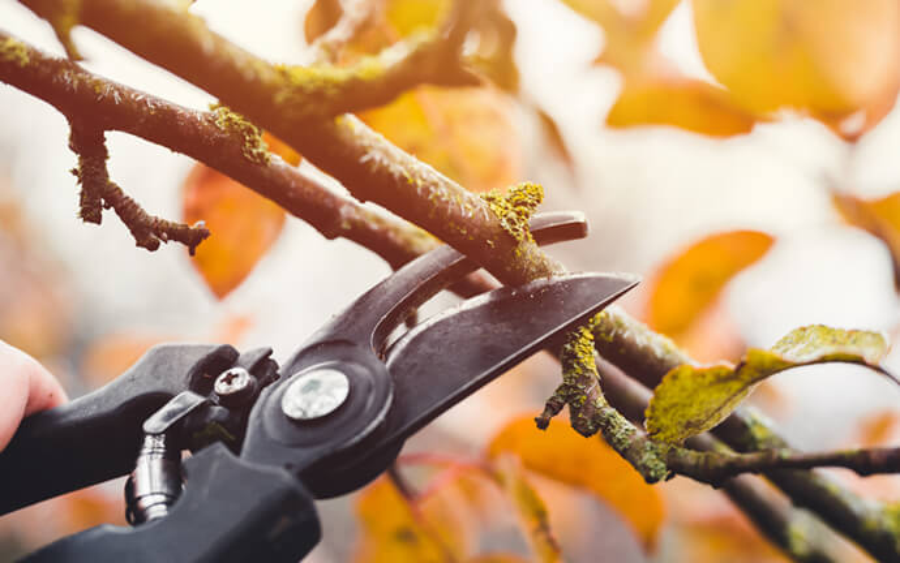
1. Guess the length of the curved metal blade at (427,284). Roughly is fine.
around 8 centimetres
2. Of the two, the orange leaf at (585,469) and the curved metal blade at (427,284), which one is farther back?
the orange leaf
3. Range to the shear pivot bolt at (315,395)? Roughly is fine.
around 17 centimetres
